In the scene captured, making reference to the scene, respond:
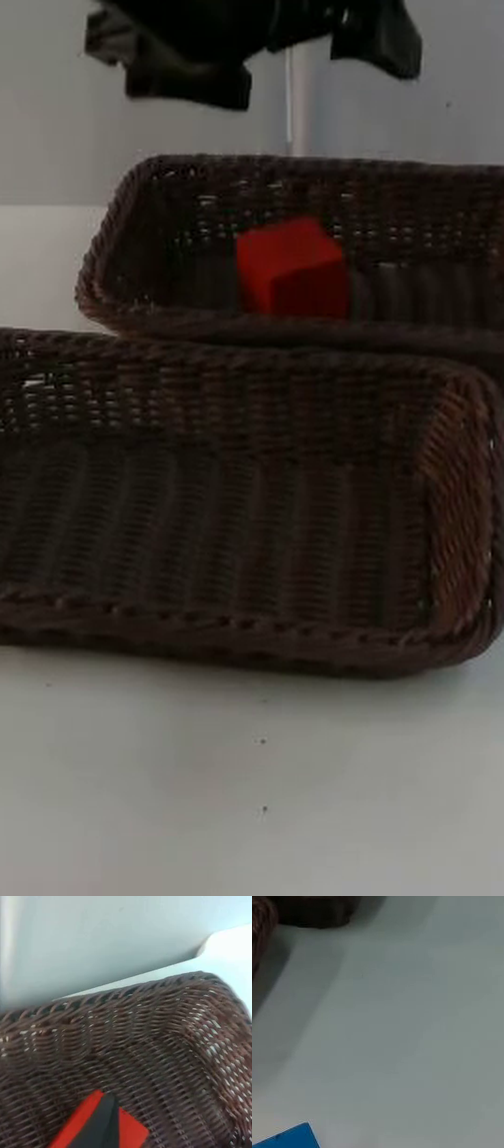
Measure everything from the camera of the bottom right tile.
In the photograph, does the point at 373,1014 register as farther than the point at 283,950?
No

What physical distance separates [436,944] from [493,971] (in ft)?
0.21

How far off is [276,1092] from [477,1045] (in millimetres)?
166

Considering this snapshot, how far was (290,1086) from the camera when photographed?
481mm

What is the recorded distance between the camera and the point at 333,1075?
484 millimetres

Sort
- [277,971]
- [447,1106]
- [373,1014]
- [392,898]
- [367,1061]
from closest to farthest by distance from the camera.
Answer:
[447,1106]
[367,1061]
[373,1014]
[277,971]
[392,898]

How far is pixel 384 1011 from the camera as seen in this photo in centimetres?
52.6

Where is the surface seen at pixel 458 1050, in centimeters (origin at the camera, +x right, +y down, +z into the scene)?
(6.6, 2.4, 49.0)

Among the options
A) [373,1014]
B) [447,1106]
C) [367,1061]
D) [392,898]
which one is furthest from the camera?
[392,898]

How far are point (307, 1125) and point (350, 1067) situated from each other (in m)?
0.10

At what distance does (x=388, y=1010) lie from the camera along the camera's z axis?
527 millimetres

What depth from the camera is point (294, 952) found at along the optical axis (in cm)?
58.5

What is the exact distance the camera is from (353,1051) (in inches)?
19.65

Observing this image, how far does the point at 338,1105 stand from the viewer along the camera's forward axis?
0.47 meters

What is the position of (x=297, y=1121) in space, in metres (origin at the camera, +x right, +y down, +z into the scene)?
(-0.060, 0.075, 0.458)

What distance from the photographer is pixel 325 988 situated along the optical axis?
550 mm

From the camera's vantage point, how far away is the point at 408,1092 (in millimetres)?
467

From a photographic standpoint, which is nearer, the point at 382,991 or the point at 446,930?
the point at 382,991

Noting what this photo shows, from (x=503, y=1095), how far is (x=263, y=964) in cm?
26.0

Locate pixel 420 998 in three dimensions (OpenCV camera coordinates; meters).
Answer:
(0.038, -0.021, 0.533)

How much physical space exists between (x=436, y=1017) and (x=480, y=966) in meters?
0.07

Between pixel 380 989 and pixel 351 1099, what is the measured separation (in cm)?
12.0

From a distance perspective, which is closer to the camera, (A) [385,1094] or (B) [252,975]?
(A) [385,1094]
